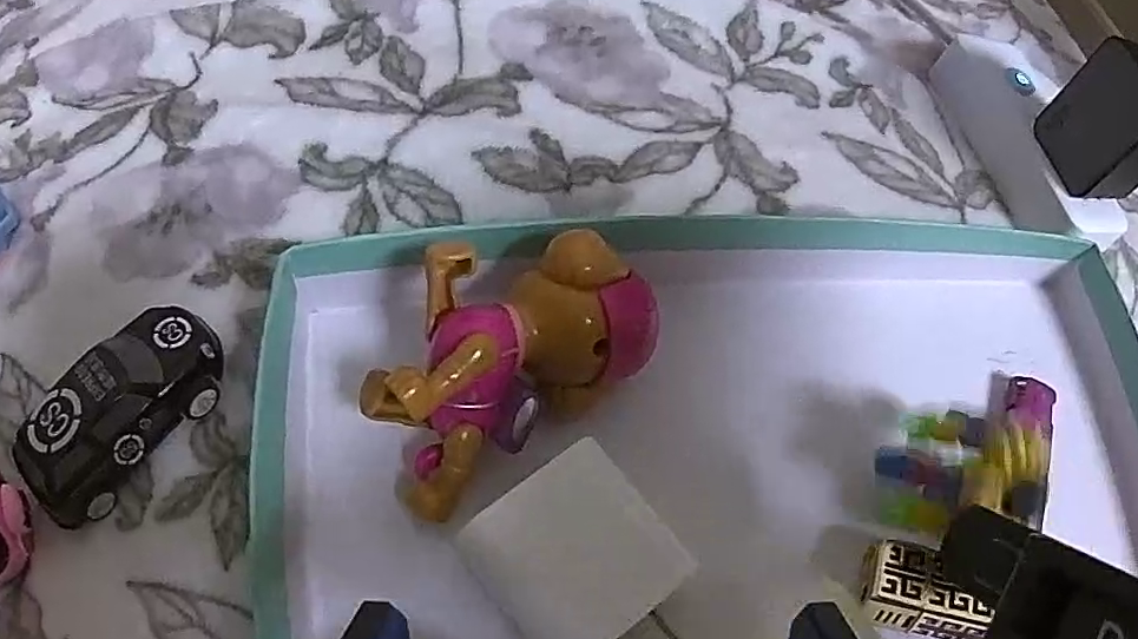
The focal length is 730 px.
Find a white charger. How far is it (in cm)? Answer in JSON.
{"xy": [580, 564], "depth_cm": 16.1}
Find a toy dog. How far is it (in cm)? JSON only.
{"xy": [504, 363], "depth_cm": 17.1}
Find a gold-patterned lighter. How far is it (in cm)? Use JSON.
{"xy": [928, 599], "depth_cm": 17.6}
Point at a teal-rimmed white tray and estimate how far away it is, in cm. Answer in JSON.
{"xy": [268, 446], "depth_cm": 16.4}
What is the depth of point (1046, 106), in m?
0.24
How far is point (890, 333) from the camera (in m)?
0.23
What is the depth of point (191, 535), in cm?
17.7
